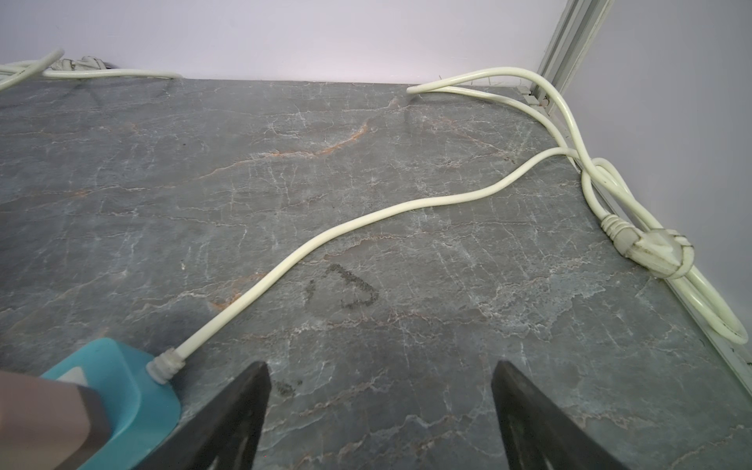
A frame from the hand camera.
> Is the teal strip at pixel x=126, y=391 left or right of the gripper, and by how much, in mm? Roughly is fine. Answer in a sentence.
The lateral move that lines the hand up with the teal strip at pixel x=126, y=391 is 110mm to the left.
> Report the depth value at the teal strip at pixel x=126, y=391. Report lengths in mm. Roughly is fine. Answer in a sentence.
Along the camera's viewing axis, the teal strip at pixel x=126, y=391 is 115mm out.
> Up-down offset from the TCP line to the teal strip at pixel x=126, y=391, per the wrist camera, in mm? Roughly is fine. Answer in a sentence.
According to the wrist camera, the teal strip at pixel x=126, y=391 sits relative to the claw's center line at 25mm down.
